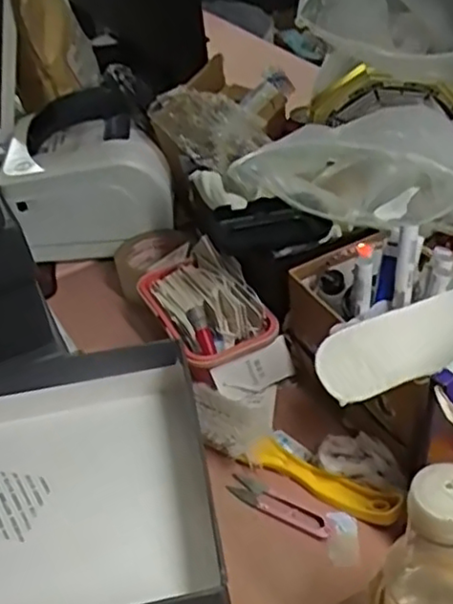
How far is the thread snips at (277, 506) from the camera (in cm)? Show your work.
Opposite edges: (227, 485), (325, 539)
True size ≈ 9.3 cm
Size in the image = √((325 - 227)² + (539 - 485)²) = 112 px
Focal length ≈ 690 px
Distance from the camera = focal length × true size / size in the image = 690 × 9.3 / 112 = 57.3 cm
